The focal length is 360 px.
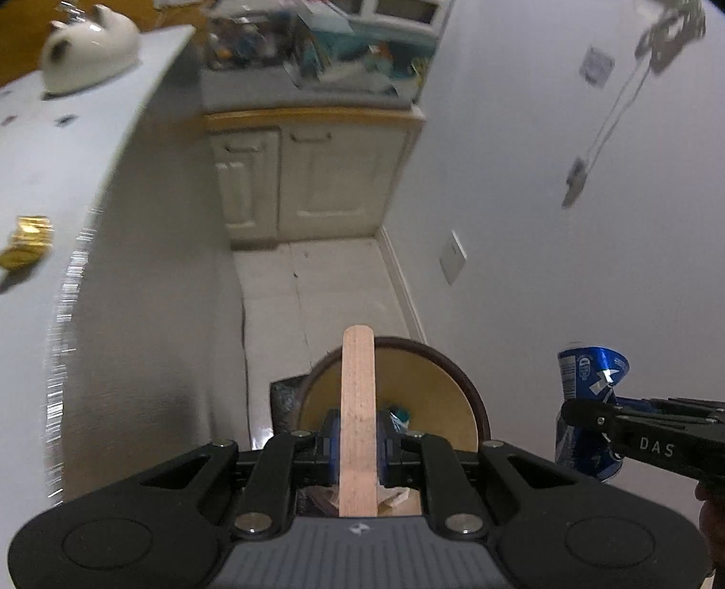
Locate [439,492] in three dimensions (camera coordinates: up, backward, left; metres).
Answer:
(-0.042, -0.067, -0.017)

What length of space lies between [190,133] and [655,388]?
30.62 inches

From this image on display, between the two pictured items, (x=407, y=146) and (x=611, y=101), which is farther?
(x=407, y=146)

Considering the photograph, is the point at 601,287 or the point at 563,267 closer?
the point at 601,287

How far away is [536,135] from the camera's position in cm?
50.8

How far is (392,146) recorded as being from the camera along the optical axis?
0.929 meters

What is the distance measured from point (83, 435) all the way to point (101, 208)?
0.509 ft

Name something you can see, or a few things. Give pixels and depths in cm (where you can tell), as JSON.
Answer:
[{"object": "white wall", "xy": [575, 226], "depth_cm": 46.3}, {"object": "white cat-shaped kettle", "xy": [89, 49]}, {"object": "gold wrapper", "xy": [25, 242]}, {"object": "flat wooden stick", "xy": [358, 407], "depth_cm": 13.1}, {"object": "round brown-rimmed trash bin", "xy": [436, 403], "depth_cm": 49.1}, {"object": "white table", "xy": [39, 178]}]

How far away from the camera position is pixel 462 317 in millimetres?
801

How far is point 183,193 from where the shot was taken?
0.437 m

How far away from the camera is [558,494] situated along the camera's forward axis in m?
0.059

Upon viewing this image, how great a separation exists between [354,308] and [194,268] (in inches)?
25.56

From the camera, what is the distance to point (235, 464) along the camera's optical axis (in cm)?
8.4

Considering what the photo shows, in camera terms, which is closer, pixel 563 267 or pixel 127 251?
pixel 127 251

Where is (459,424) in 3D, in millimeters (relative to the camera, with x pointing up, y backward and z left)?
(-174, -449, -133)

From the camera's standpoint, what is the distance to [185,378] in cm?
35.8

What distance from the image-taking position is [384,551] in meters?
0.048

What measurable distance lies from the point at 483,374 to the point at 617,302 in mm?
382
